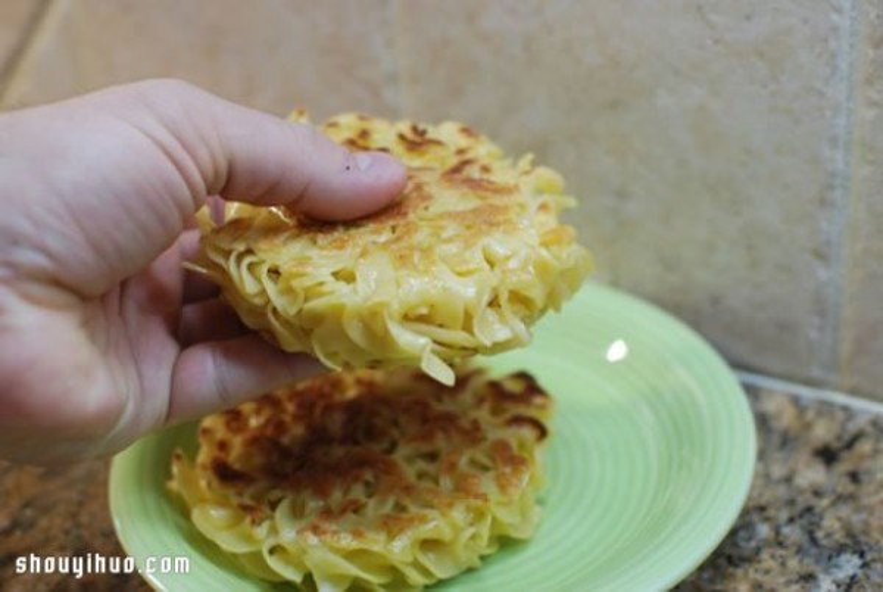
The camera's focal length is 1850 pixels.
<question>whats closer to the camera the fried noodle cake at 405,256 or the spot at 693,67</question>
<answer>The fried noodle cake at 405,256.</answer>
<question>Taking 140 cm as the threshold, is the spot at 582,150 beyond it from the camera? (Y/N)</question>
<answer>N.</answer>
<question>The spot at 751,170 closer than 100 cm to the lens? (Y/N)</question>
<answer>Y.</answer>
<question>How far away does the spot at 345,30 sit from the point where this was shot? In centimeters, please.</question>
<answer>64.3 cm.</answer>
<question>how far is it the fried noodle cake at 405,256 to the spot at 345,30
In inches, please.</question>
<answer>6.9 in.</answer>
